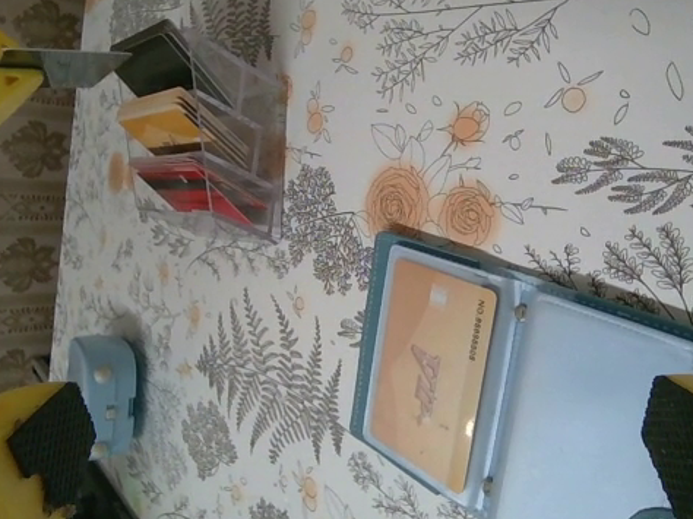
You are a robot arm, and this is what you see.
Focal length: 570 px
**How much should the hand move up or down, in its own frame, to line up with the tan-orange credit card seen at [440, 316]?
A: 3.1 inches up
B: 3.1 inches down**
B

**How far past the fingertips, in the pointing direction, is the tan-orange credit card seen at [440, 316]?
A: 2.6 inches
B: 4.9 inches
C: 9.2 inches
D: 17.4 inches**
B

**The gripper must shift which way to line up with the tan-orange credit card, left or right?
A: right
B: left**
A

